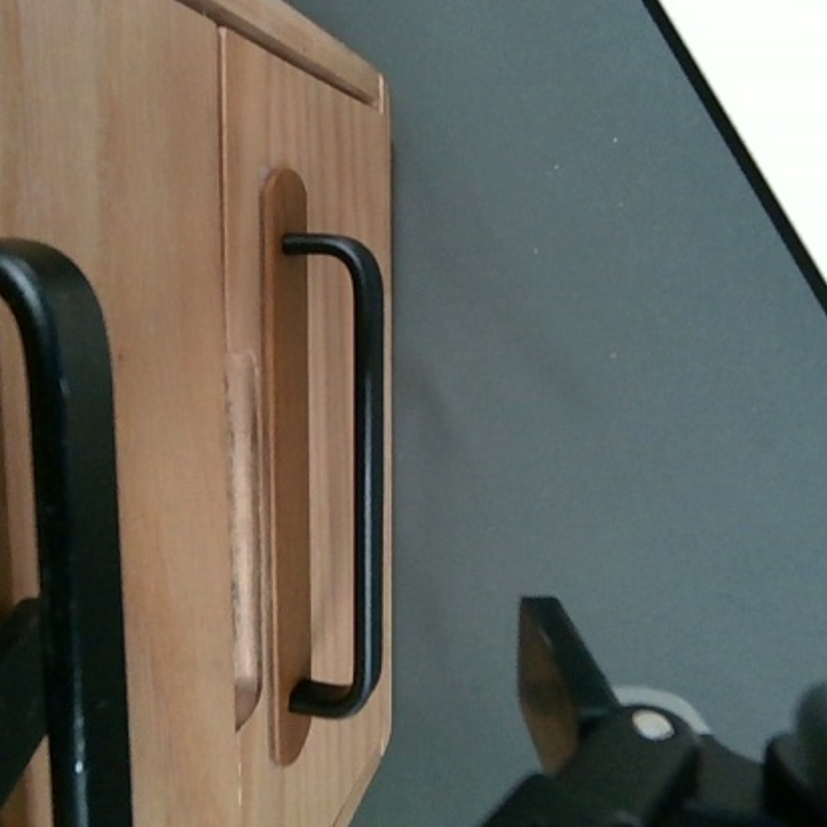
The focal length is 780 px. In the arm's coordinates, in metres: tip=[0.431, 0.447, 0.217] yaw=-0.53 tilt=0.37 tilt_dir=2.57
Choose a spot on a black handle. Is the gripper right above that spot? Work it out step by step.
Black handle: pixel (336, 701)
Going straight down, the gripper lands at: (492, 401)
Gap right in the picture ≈ -0.032 m
Gap up in the picture ≈ -0.086 m
Picture right, in the arm's axes = (cos(yaw), sin(yaw)) = (cos(-0.53), sin(-0.53)) = (0.863, -0.506)
Picture up, in the arm's axes = (-sin(yaw), cos(yaw)) = (0.506, 0.863)
Move = gap right × picture right + gap up × picture up = -0.032 × (0.863, -0.506) + (-0.086) × (0.506, 0.863) = (-0.071, -0.058) m
New position = tip + move = (0.431, 0.447) + (-0.071, -0.058) = (0.360, 0.389) m
Length of the move = √((-0.071)² + (-0.058)²) = 0.092 m
Lined up (within 0.02 m)? 0.092 ≥ 0.02, so no
